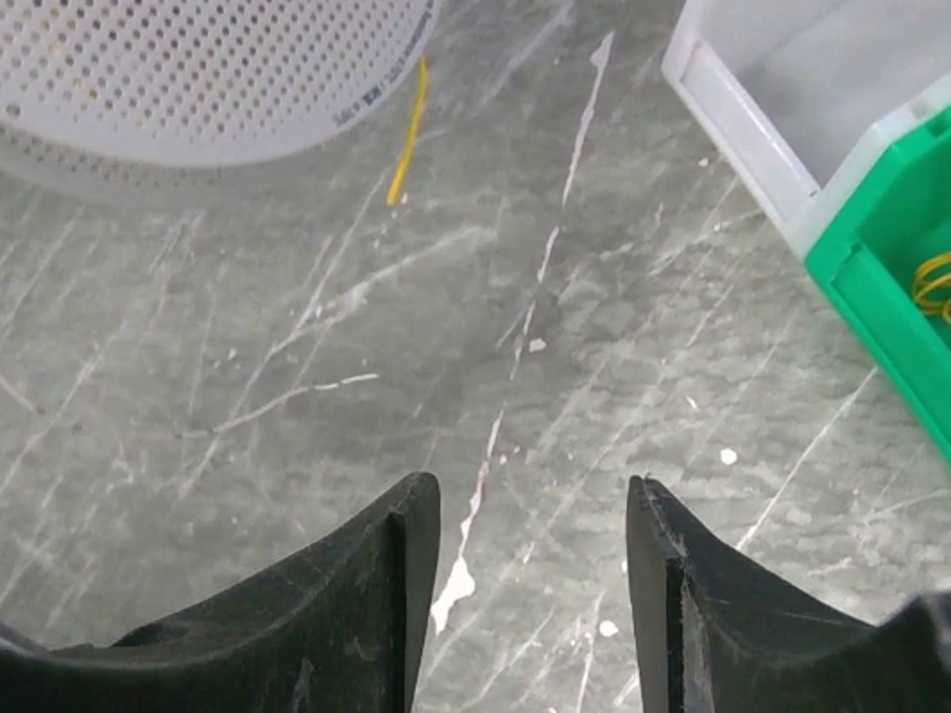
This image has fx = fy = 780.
remaining stroke from fingertips to the perforated spool @ (176, 68):
6 in
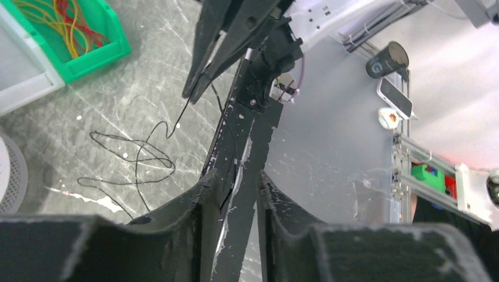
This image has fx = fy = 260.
remaining stroke from fingertips to the translucent white plastic bin @ (30, 79):
9 in
